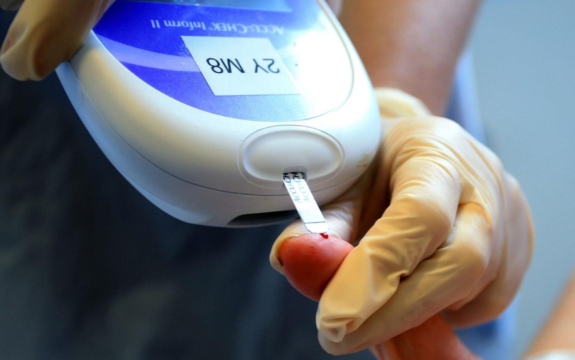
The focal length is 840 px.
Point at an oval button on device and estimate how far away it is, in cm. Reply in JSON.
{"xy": [290, 155], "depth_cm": 25.2}
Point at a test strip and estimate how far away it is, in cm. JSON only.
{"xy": [304, 202], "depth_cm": 25.0}
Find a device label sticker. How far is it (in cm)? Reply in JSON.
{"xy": [240, 65], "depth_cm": 27.1}
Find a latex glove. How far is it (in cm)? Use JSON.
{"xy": [422, 235], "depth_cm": 24.3}
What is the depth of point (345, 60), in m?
0.290
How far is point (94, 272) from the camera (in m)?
0.276
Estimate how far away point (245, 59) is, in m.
0.274
